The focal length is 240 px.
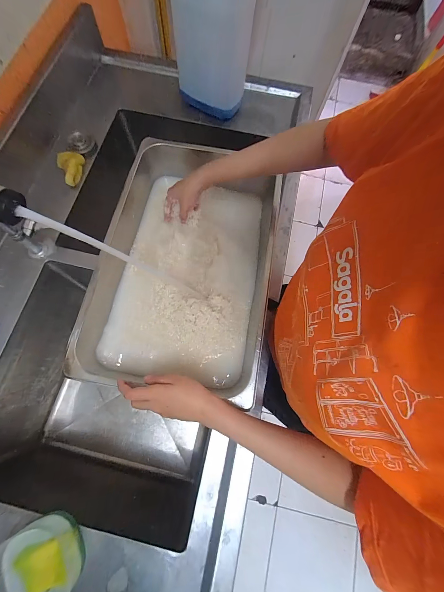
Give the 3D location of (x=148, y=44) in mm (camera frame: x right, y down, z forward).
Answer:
(-297, -1009, 993)

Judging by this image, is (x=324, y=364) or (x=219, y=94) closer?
(x=324, y=364)

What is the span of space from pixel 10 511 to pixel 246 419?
49.9 cm

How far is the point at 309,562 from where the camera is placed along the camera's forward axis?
1125mm

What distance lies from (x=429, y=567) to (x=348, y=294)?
0.775 feet

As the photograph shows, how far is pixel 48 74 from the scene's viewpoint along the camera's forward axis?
733 mm

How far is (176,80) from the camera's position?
816 millimetres

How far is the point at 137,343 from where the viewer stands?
1.580 ft

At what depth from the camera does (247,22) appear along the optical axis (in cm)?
80.4

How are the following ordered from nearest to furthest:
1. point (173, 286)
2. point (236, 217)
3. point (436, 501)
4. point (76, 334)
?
point (436, 501)
point (76, 334)
point (173, 286)
point (236, 217)

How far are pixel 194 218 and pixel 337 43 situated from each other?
115.1 centimetres

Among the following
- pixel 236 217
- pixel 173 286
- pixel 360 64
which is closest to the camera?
pixel 173 286

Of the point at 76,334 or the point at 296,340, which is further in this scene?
the point at 76,334

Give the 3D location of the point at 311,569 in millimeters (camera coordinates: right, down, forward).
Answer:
(415, 1268, 1113)

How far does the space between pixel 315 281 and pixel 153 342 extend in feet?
1.102

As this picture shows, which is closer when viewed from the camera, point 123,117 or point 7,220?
point 7,220

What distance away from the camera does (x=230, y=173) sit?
450 mm

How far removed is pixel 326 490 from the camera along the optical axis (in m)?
0.309

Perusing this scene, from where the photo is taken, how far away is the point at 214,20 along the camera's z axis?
0.747 meters

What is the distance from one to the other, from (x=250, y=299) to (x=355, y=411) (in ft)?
1.048

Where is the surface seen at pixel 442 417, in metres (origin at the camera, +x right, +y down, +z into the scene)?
(0.156, 0.086, 0.174)

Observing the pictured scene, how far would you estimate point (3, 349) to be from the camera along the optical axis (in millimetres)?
562

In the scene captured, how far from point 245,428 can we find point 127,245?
0.439 metres
